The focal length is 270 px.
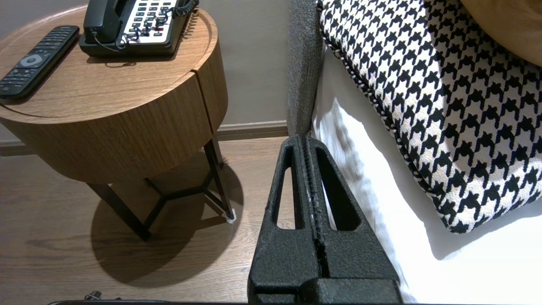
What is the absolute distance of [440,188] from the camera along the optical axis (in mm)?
227

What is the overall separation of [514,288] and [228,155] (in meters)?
0.957

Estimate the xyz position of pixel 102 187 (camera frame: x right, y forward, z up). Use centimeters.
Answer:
(-41.6, 66.0, -8.3)

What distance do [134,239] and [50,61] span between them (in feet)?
2.016

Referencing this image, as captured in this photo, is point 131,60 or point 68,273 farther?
point 68,273

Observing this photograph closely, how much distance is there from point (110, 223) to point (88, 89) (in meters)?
0.651

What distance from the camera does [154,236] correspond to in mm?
884

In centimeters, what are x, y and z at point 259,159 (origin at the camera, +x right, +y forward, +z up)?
(-5.3, 108.3, -2.3)

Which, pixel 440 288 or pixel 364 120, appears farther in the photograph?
pixel 364 120

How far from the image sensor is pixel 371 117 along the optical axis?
0.338 metres

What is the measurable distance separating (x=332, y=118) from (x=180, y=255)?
656 millimetres

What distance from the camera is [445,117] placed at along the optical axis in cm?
22.1

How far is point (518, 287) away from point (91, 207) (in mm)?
1119

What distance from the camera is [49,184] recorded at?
3.342 feet

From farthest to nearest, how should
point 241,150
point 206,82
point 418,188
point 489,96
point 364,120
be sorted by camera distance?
1. point 241,150
2. point 206,82
3. point 364,120
4. point 418,188
5. point 489,96

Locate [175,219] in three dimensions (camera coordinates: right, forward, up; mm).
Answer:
(-332, 923, -223)

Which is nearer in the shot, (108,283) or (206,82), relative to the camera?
(206,82)

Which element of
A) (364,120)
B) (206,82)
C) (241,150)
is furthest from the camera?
(241,150)

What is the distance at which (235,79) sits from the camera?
0.918m

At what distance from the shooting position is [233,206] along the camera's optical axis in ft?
3.109

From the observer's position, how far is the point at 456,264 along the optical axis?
0.806 ft

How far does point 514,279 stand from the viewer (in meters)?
0.225

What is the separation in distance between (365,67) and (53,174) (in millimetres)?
1230
